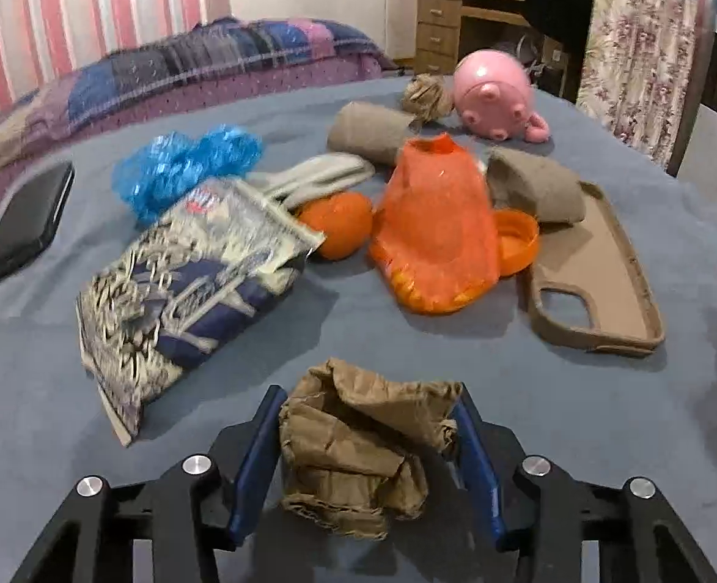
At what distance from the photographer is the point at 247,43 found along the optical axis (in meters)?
0.92

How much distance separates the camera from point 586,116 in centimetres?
38.5

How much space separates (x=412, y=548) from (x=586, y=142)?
39.4 cm

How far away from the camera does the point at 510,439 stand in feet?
0.28

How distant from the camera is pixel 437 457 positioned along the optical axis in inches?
4.59

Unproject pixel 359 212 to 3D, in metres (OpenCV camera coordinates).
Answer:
(0.001, -0.039, 0.184)

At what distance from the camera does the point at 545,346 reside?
0.482ft

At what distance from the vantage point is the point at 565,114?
37.8 centimetres

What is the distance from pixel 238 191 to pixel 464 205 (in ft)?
0.38

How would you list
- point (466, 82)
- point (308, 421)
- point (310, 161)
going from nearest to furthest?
1. point (308, 421)
2. point (310, 161)
3. point (466, 82)

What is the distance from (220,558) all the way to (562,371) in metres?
0.15

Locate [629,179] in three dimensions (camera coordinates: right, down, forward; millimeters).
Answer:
(241, -102, 264)

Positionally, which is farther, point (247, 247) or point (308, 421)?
point (247, 247)

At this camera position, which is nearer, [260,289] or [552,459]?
[552,459]

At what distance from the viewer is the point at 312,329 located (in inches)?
6.17

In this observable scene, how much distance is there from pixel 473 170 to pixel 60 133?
1054 mm

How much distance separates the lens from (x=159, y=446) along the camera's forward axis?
0.12 meters

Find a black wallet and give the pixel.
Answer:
[25,223]
